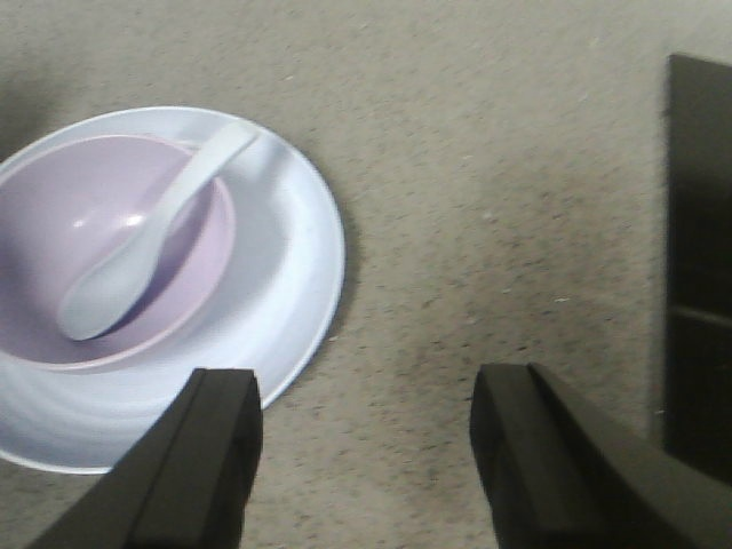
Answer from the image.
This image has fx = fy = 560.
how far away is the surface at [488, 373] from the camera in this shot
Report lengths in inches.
4.4 inches.
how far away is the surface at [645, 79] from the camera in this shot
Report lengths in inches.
17.7 inches.
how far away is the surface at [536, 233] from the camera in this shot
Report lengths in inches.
14.6 inches.
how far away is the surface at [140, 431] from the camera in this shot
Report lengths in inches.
11.4 inches.
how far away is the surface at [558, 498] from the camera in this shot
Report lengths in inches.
3.3 inches.
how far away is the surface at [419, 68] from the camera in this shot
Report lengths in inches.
17.6 inches.
